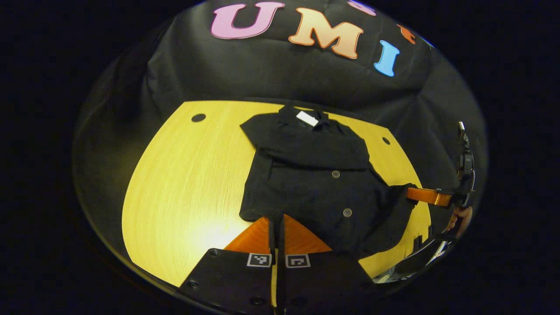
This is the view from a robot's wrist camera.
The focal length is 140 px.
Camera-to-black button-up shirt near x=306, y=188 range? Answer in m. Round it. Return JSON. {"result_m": 0.29}
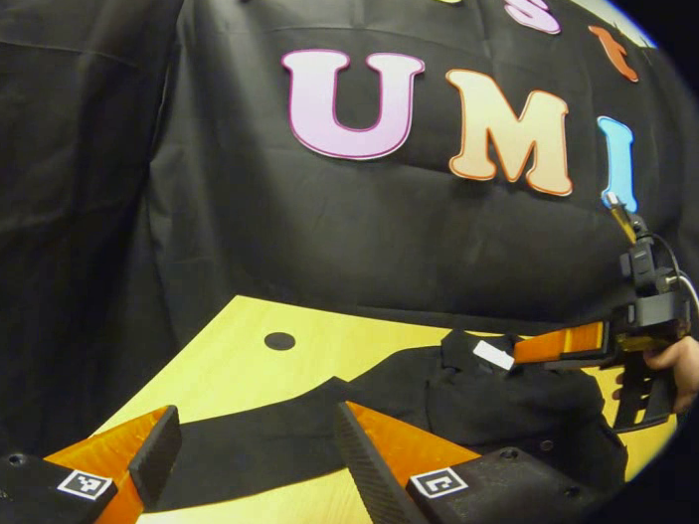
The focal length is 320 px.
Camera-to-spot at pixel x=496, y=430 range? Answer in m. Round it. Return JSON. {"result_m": 0.30}
